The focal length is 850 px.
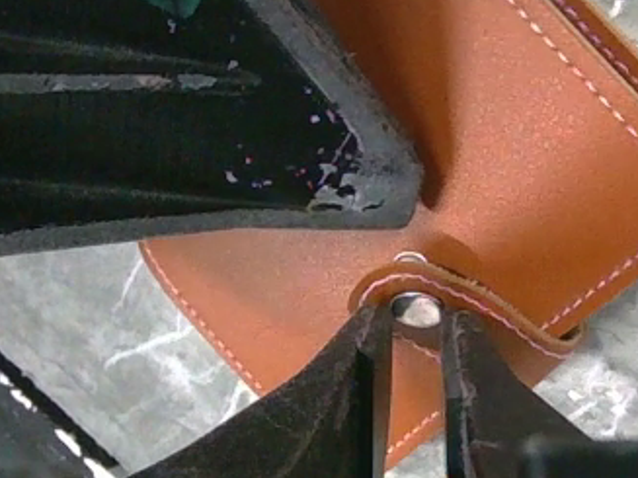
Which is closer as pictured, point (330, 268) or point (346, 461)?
point (346, 461)

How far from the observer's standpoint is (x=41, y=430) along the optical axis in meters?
0.284

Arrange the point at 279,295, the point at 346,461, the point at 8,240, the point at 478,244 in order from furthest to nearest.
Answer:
the point at 279,295, the point at 478,244, the point at 8,240, the point at 346,461

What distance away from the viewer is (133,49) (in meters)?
0.117

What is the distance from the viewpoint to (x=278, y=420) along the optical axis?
9.5cm

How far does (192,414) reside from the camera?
23.7 centimetres

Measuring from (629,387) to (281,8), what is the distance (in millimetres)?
95

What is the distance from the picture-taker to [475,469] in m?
0.077

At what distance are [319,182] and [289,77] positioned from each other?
0.061 ft

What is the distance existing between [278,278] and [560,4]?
7.5 centimetres

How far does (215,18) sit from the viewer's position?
11.6 cm

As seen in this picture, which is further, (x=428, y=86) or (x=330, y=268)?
(x=330, y=268)

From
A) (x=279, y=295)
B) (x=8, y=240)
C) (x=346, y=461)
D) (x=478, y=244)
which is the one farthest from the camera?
(x=279, y=295)

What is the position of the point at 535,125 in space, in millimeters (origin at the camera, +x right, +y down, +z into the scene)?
(34, -18, 129)

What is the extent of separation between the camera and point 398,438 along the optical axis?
0.171 m

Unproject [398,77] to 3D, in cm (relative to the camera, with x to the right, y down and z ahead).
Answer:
(1.4, -2.7, 14.1)

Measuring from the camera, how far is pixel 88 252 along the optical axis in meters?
0.239

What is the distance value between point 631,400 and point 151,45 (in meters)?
0.105

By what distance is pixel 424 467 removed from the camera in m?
0.192

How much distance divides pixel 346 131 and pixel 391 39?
21 mm

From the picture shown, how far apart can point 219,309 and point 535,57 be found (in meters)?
0.087

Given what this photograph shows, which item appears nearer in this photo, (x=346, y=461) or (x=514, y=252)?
(x=346, y=461)

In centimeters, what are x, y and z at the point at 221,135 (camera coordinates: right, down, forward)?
(-1.4, -1.5, 12.7)
